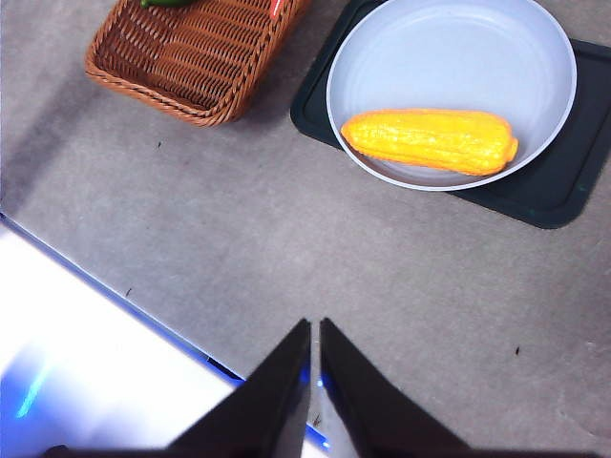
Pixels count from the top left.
Input: Hey, how wide's the orange-yellow corn?
Output: 5 centimeters.
Input: Depth reading at the light-blue plate?
Output: 40 centimeters.
Input: How long do you think the orange-yellow corn is?
Output: 14 centimeters.
Input: Of the two, the flat black tray and the dark-brown wicker basket, which is closest to the camera?
Output: The flat black tray.
Input: What is the depth value of the orange-yellow corn?
Output: 33 centimeters.
